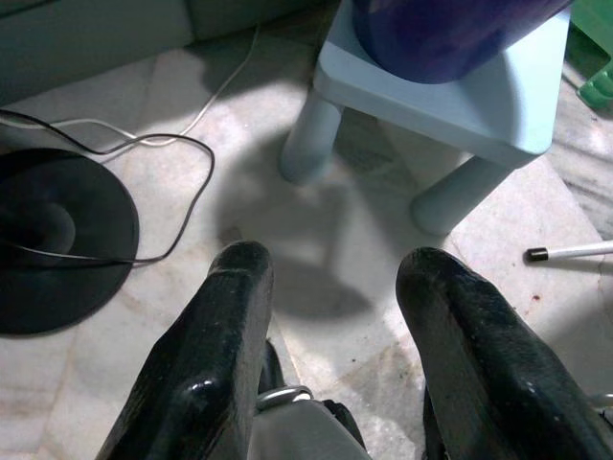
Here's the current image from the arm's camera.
Operator: Check the photo: how much farther is the spot at pixel [348, 228] than the spot at pixel [225, 367] (inches)? Format: JSON
Robot: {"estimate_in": 25.9}
Operator: How far does the camera sit from the spot at pixel [445, 297] (inches)? Format: JSON
Robot: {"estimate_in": 2.9}
Operator: delta depth the spot at pixel [468, 251] vs the spot at pixel [251, 396] (inches)? Format: JSON
Robot: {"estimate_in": 26.2}
Operator: please estimate depth for the spot at pixel [451, 219]
In inches, please. Format: JSON
Robot: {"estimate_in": 28.1}
Operator: What's the depth of the spot at pixel [350, 65] in this frame (inches)? Format: JSON
Robot: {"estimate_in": 17.3}
Operator: Measure the spot at pixel [451, 219] to the spot at pixel [251, 396], straight line. In inches, please. Format: JSON
Robot: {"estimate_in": 27.4}
